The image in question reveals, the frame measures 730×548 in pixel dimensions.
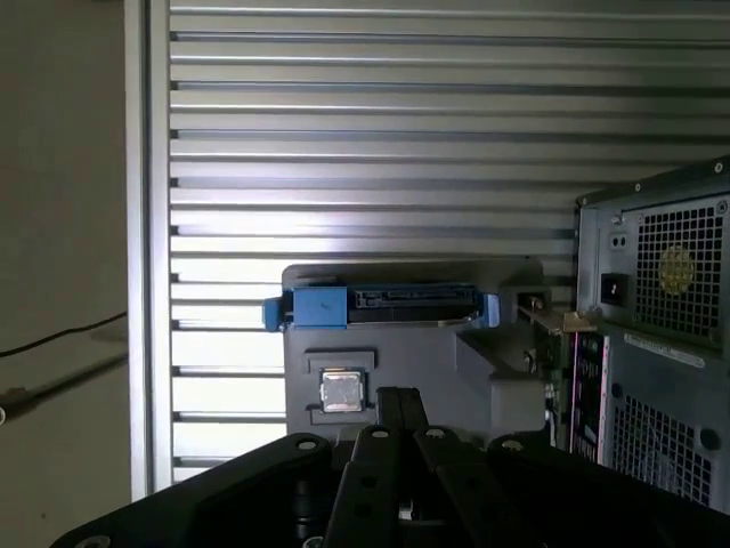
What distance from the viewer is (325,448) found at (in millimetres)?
113

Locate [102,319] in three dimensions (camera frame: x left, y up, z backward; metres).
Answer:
(0.701, -0.105, -1.188)

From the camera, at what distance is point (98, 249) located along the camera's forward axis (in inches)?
46.54

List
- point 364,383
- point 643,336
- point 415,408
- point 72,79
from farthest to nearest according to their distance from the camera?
1. point 72,79
2. point 364,383
3. point 643,336
4. point 415,408

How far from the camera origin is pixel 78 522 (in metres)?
1.219

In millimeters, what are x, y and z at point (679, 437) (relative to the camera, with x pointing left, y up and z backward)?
(-177, -89, -252)

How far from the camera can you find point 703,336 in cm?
25.2

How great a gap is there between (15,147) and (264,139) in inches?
46.22

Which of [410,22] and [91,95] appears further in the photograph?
[91,95]

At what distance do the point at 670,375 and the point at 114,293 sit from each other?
1253 millimetres

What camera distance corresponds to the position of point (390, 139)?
373 mm

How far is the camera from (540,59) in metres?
0.370

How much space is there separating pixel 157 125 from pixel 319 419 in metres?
0.277

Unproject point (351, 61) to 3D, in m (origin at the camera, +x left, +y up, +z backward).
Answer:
(0.012, 0.180, -0.369)

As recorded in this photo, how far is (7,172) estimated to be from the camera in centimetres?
117.0

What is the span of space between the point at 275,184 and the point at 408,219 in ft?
0.377

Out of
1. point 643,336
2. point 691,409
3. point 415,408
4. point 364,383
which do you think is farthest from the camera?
point 364,383

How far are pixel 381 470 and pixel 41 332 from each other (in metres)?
1.399

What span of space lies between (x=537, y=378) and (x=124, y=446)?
1.274 meters

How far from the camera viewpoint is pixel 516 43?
369 millimetres

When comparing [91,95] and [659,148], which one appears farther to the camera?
[91,95]

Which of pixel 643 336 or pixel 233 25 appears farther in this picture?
pixel 233 25

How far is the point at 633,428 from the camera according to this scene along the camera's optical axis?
296 millimetres
